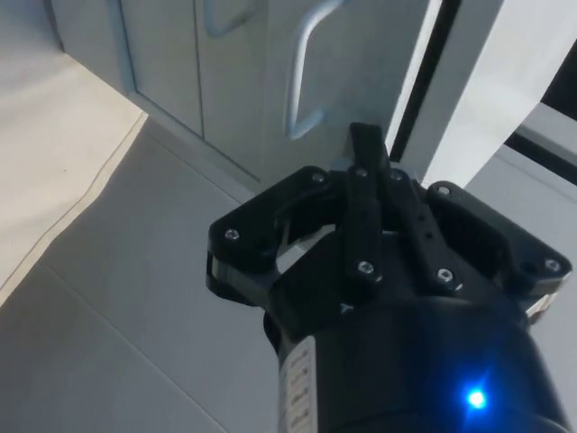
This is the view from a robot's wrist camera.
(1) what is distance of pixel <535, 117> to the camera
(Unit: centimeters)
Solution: Approx. 124.7 cm
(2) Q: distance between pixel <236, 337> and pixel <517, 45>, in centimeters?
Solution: Approx. 96.6 cm
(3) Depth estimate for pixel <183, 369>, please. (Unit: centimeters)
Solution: Approx. 117.1 cm
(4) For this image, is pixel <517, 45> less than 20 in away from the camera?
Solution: Yes
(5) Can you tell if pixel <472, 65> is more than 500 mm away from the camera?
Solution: No
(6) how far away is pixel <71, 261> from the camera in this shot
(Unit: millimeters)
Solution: Approx. 1295 mm
